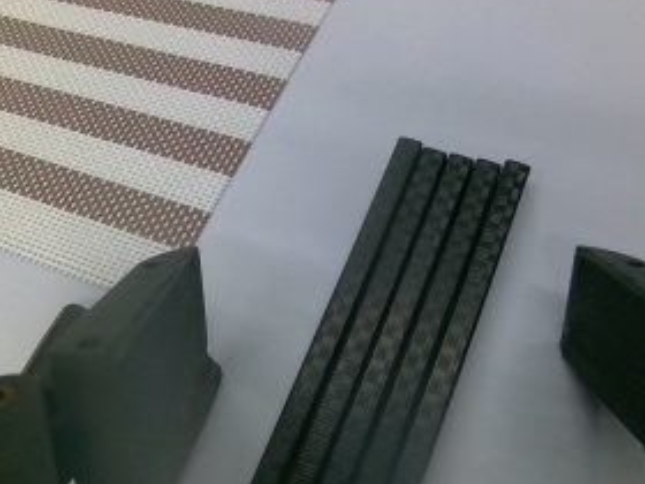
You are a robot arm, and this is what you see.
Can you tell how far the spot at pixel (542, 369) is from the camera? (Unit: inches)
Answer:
Roughly 3.9 in
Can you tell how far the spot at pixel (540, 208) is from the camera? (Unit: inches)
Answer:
Roughly 4.5 in
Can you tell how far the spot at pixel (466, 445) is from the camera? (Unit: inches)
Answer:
Roughly 3.7 in
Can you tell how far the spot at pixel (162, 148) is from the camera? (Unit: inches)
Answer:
Roughly 5.3 in
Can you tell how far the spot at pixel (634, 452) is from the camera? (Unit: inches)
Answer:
Roughly 3.5 in
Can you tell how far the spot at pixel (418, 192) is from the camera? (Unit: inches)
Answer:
Roughly 4.5 in
